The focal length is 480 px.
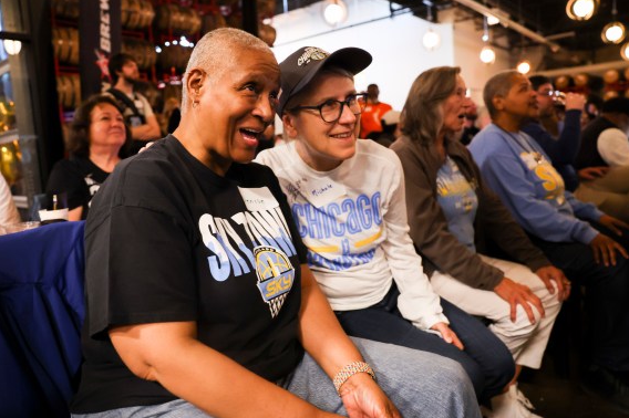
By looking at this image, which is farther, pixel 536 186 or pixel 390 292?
pixel 536 186

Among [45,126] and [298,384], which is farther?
[45,126]

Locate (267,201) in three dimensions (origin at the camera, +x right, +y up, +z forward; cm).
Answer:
(-13, 2, 128)

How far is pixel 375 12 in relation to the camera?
1218 centimetres

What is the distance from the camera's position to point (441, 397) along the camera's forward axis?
116cm

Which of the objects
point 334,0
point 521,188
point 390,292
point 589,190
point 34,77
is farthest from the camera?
point 334,0

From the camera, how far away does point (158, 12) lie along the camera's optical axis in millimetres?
5804

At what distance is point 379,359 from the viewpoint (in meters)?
1.29

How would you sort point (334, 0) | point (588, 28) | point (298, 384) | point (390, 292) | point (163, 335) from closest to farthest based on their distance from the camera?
point (163, 335)
point (298, 384)
point (390, 292)
point (334, 0)
point (588, 28)

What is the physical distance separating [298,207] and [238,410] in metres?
0.79

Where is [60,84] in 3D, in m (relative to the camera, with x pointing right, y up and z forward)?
(-2.53, 1.24, 4.72)

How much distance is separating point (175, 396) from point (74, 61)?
4.91 metres

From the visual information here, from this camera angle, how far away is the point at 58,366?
1163mm

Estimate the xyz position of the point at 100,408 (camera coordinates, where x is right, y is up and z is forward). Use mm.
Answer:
(-447, -417, 998)

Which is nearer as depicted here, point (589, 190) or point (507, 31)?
point (589, 190)

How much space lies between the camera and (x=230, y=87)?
110 centimetres

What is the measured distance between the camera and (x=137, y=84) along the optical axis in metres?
5.46

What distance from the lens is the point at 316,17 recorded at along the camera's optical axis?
12.7 meters

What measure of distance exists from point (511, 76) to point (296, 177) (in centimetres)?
170

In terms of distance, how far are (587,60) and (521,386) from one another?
16.8 m

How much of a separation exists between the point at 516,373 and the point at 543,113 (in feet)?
8.68

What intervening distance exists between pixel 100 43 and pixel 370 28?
9311 millimetres

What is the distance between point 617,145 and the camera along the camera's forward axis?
3529 mm
